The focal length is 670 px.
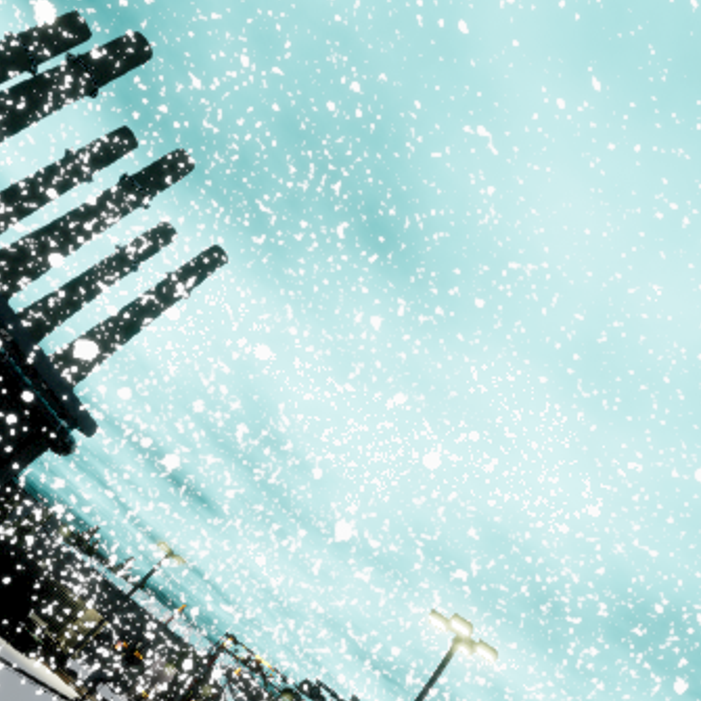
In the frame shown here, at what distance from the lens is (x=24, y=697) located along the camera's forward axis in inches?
1147

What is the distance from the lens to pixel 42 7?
522 cm

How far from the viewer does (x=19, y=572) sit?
94.6 feet

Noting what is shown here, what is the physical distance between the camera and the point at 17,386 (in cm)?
3243

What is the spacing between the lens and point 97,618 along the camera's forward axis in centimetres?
4670

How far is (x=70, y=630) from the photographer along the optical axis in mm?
45204

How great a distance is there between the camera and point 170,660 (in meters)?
74.6

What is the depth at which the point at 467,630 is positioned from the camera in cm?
1876
